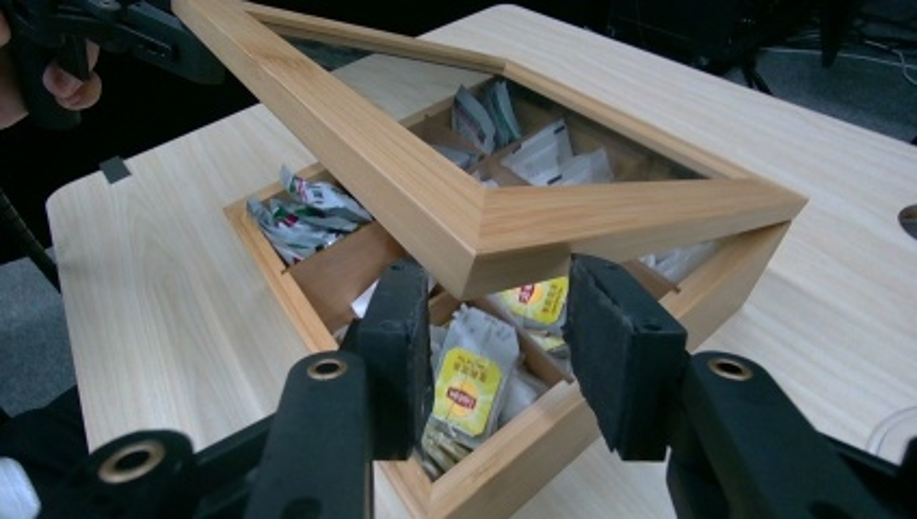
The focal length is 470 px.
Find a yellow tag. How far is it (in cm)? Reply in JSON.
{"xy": [470, 373], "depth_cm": 20.4}
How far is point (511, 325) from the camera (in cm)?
21.4
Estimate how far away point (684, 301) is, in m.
0.210
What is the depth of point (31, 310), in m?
1.249
